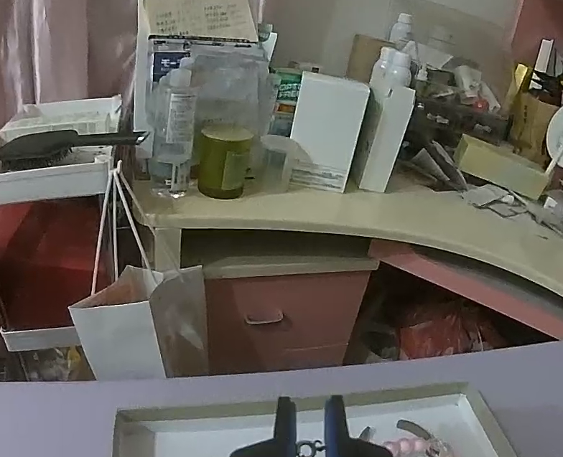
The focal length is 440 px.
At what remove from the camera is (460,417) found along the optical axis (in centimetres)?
33.9

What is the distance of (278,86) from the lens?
0.689 metres

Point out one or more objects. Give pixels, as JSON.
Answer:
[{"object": "thin chain", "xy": [310, 450]}]

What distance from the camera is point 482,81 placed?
995mm

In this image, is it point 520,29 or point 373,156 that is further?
point 520,29

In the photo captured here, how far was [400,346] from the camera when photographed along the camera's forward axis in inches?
40.33

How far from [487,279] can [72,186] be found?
0.651m

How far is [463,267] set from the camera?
714 millimetres

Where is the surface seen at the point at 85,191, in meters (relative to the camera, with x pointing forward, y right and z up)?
(0.507, -0.241, 0.053)

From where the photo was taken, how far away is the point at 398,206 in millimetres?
754

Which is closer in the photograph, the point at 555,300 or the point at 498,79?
the point at 555,300

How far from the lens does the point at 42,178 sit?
0.480 m

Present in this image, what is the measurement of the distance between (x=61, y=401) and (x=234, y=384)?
5.76 inches

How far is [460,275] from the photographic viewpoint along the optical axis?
27.40 inches

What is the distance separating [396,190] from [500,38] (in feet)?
2.004

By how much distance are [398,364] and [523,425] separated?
0.140 m

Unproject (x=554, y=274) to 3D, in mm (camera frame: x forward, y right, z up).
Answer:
(650, 464, -62)
